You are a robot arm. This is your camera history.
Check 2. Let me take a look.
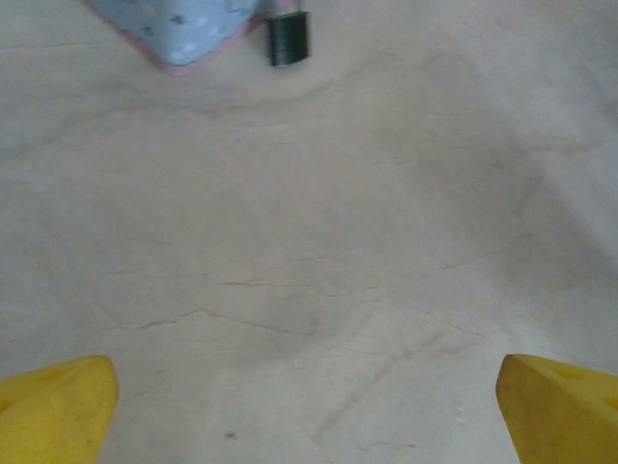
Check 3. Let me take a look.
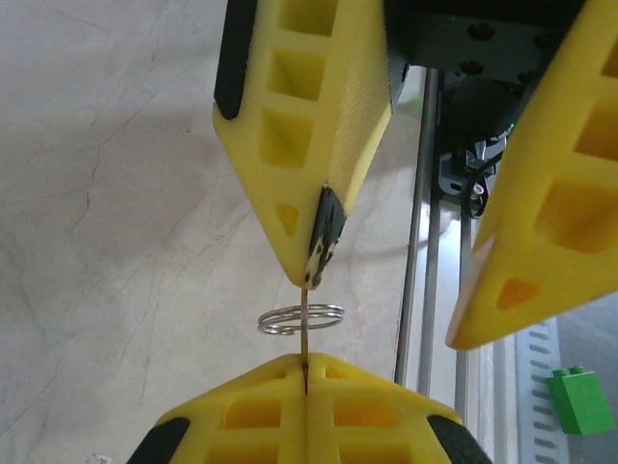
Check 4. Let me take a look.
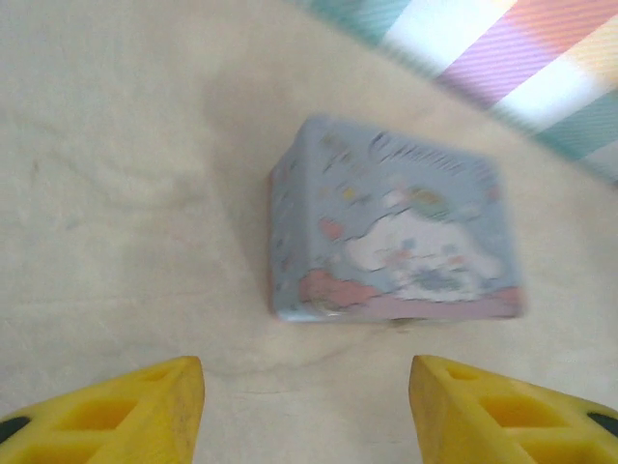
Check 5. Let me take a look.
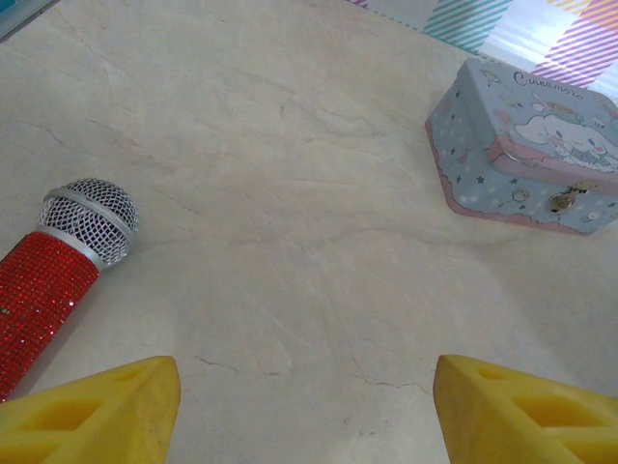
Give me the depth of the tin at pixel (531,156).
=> 0.285 m
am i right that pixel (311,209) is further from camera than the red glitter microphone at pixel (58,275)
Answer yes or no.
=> yes
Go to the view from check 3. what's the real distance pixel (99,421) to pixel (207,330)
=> 0.076 m
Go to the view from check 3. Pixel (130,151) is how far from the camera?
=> 0.279 m
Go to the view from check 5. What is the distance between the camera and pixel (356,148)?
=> 0.347 m
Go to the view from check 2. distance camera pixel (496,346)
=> 0.251 m
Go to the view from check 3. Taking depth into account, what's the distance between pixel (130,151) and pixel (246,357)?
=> 0.171 m
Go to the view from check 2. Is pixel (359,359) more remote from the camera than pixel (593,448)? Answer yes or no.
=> yes
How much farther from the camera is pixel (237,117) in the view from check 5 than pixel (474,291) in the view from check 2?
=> 0.067 m
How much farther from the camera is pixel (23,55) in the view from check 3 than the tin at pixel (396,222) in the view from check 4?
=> 0.043 m
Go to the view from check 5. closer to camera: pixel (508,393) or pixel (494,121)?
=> pixel (508,393)
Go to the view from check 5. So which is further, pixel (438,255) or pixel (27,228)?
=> pixel (438,255)
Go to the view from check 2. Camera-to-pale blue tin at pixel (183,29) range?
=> 0.195 m
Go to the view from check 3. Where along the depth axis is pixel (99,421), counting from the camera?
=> 0.211 m
